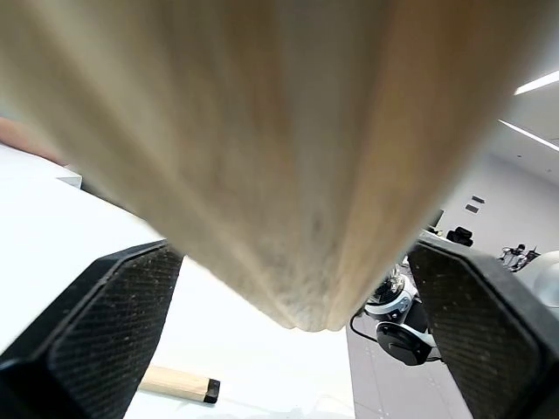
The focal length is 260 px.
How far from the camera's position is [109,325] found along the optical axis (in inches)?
2.36

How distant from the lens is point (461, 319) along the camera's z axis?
65 mm

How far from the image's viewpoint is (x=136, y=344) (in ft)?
0.229

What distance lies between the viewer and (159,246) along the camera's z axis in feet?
0.266

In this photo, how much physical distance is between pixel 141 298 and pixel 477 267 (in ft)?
0.283

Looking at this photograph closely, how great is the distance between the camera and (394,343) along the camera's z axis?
0.359 meters

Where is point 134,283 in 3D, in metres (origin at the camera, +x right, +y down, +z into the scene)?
(-0.039, 0.015, 0.068)

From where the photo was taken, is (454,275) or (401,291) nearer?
(454,275)

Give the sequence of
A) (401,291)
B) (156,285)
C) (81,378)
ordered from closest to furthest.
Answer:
1. (81,378)
2. (156,285)
3. (401,291)

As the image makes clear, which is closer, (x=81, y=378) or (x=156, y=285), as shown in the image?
(x=81, y=378)

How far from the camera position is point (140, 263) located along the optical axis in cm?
7.1

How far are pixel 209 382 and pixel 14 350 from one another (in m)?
0.314

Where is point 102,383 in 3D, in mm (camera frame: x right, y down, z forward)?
(-41, 35, 58)

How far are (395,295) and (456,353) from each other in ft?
1.024

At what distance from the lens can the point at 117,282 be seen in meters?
0.063

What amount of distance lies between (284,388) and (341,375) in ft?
0.385

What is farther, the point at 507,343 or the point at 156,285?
the point at 156,285

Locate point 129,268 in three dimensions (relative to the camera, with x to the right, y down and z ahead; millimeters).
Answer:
(-40, 11, 67)

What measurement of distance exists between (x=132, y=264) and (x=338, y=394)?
42.2cm

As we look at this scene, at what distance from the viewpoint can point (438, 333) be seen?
0.074 meters

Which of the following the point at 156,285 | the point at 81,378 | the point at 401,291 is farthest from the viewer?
the point at 401,291

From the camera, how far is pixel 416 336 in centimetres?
35.0
